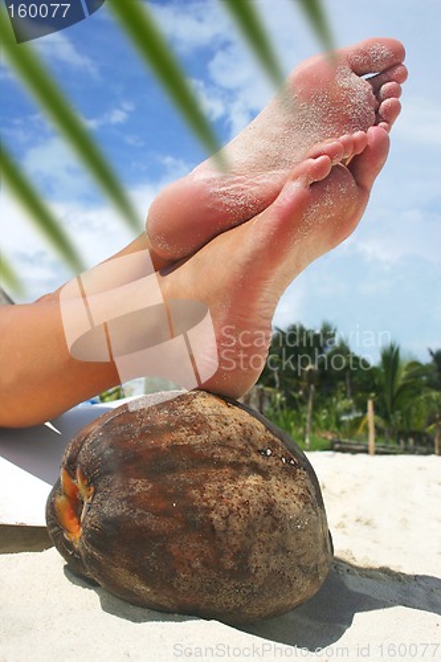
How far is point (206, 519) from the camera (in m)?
0.37
